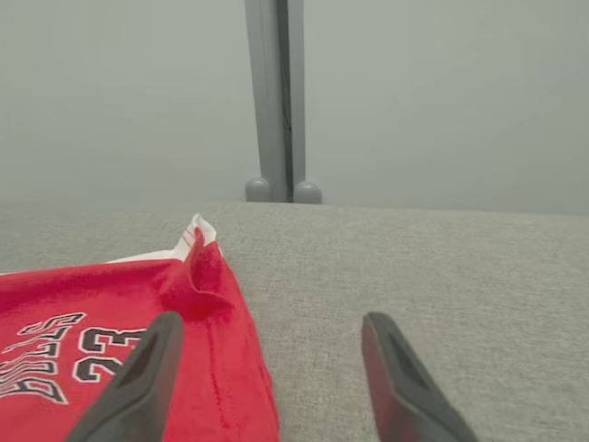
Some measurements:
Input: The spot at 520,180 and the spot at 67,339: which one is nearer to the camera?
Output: the spot at 67,339
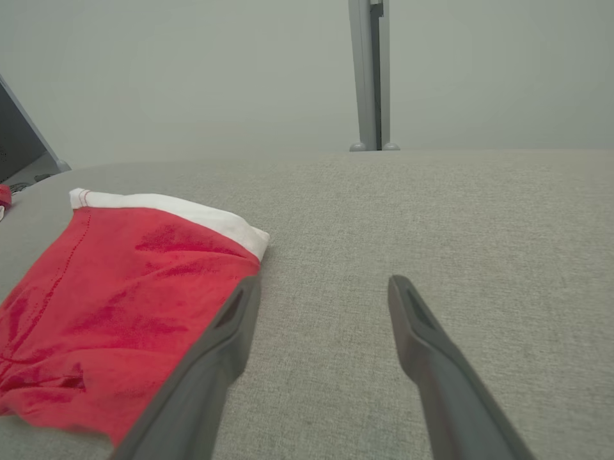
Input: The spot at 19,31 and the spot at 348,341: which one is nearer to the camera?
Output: the spot at 348,341
